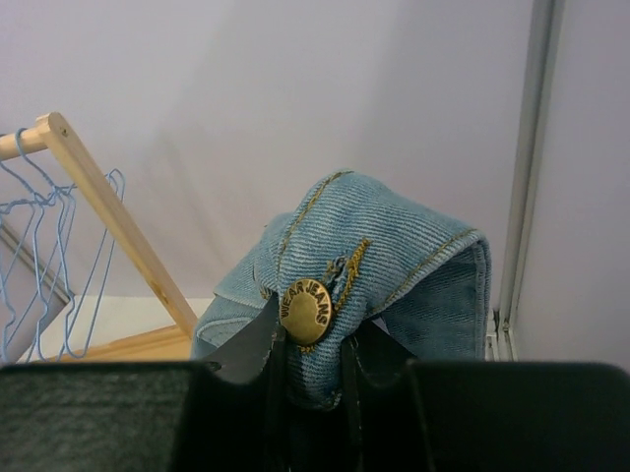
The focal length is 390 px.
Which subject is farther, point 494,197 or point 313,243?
point 494,197

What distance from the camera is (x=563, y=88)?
0.445m

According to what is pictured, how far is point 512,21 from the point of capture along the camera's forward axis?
470 millimetres

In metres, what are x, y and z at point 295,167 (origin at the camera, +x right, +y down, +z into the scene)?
(-0.041, -0.128, 0.682)

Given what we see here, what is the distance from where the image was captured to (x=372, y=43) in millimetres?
522

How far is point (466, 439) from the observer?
0.030m

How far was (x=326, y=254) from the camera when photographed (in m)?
0.101

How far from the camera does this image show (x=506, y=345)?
0.756 m

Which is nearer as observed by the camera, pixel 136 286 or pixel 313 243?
pixel 313 243

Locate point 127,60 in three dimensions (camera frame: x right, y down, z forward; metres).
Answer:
(-0.305, -0.286, 0.607)

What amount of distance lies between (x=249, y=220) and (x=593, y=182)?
23.03 inches

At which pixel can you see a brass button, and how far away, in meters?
[307,313], 0.095 meters

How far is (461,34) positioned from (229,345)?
0.538 m

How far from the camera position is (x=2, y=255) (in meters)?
0.982

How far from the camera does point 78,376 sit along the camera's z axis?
1.31 inches

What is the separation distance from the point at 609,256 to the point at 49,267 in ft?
4.118

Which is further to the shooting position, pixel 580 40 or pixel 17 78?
pixel 17 78

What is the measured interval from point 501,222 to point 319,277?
0.661 meters
